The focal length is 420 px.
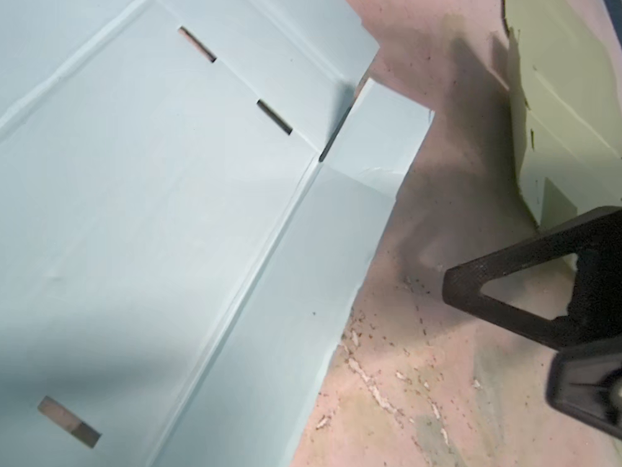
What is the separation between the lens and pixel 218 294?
0.532 ft

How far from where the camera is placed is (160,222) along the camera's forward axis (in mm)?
153

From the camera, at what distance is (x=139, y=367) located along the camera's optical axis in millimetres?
133

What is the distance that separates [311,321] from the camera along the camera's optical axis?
0.16m

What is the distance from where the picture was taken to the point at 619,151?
19.82 inches

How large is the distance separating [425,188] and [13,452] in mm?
244

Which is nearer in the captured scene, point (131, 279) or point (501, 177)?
point (131, 279)

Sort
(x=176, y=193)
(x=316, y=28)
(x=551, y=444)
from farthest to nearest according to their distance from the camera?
(x=551, y=444), (x=316, y=28), (x=176, y=193)

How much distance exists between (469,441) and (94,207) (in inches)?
8.67

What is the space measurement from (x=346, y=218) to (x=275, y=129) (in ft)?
0.18

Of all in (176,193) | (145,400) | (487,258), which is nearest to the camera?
(145,400)

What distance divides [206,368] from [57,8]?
0.463 ft

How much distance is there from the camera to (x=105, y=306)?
0.13 metres

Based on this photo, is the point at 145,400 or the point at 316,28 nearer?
the point at 145,400

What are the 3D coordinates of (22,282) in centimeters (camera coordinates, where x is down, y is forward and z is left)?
(1.4, 11.5, 9.2)

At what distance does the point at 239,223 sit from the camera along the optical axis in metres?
0.18

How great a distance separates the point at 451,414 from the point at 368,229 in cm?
11.1

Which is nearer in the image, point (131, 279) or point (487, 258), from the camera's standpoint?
point (131, 279)

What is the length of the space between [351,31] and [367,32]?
0.01m

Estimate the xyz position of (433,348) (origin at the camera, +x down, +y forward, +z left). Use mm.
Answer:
(59, 242, -62)

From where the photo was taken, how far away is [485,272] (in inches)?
8.30

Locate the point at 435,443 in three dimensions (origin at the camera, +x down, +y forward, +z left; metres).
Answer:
(0.099, 0.224, -0.059)

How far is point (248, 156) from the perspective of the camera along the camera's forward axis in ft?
0.63
